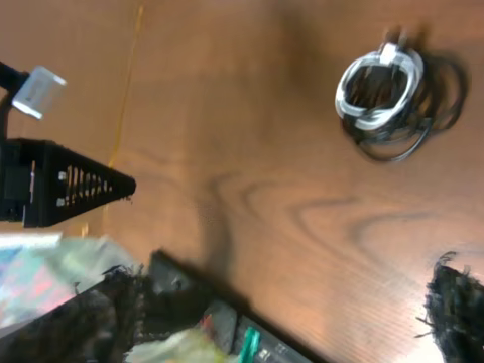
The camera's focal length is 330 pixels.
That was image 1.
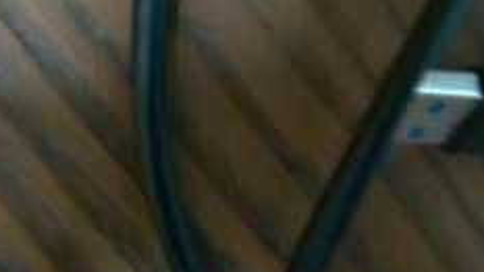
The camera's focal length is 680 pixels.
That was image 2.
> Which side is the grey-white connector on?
right
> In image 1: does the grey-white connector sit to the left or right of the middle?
left
